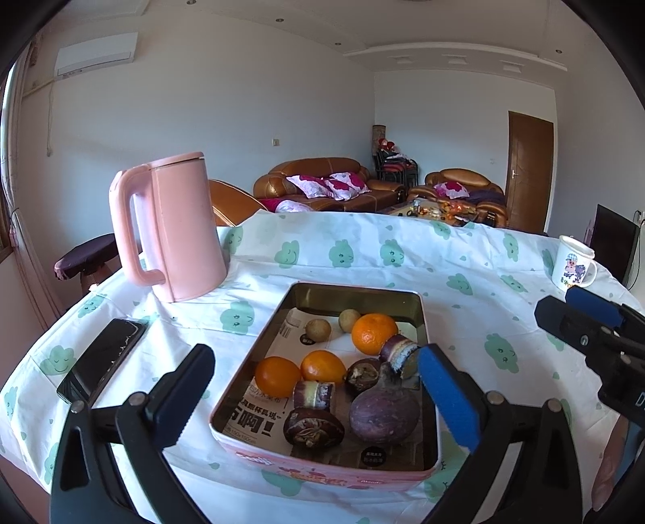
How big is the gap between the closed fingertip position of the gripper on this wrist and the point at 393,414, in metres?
0.073

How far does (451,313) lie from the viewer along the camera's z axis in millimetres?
289

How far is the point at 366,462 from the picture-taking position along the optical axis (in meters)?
0.138

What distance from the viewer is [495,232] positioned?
0.421m

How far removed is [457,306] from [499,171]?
432.0 centimetres

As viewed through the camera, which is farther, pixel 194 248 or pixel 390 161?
pixel 390 161

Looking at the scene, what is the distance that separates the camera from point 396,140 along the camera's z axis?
3.936m

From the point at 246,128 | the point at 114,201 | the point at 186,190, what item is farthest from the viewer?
the point at 246,128

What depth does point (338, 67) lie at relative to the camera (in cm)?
291.3

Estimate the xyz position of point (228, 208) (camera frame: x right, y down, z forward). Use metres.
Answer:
(-0.446, -0.347, 1.176)

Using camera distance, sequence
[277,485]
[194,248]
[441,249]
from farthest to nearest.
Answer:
1. [441,249]
2. [194,248]
3. [277,485]

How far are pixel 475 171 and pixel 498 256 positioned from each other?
4.076 m

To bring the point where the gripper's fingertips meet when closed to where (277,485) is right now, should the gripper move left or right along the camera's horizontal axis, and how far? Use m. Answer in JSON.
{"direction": "left", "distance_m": 0.026}

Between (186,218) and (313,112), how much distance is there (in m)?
3.415

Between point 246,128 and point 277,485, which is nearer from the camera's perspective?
point 277,485

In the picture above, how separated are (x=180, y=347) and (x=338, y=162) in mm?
3489

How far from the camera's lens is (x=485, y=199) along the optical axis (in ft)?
9.212

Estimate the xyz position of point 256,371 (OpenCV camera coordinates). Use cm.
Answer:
(-4.9, 7.9, 18.8)

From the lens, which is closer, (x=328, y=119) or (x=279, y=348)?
(x=279, y=348)

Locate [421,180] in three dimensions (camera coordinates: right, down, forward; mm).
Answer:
(1916, -1736, 3952)

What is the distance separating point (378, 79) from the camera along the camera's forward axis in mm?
3534

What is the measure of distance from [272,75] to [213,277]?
3.087m

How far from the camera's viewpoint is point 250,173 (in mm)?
2531

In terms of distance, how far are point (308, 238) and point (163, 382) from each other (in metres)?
0.397

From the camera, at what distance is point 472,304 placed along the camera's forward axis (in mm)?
304

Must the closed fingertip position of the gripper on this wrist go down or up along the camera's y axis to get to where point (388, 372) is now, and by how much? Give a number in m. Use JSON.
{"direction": "down", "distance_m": 0.036}

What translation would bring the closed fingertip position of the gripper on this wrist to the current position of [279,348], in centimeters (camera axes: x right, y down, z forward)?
(-3.8, 4.0, 11.4)
